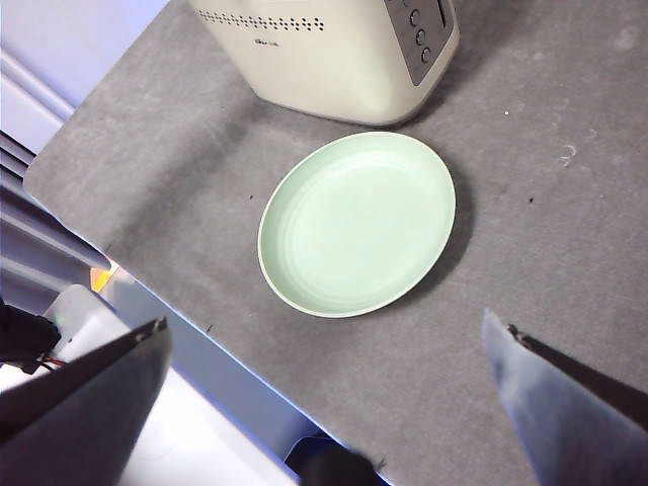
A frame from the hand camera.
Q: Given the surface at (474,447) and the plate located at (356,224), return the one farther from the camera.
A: the plate located at (356,224)
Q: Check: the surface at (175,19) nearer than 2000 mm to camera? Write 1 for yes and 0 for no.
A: 1
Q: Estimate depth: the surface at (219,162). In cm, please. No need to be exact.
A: 59 cm
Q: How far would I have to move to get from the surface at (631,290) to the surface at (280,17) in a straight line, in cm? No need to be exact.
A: 36 cm
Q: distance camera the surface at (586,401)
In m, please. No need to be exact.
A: 0.09 m
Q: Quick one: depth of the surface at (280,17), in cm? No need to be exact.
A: 40 cm
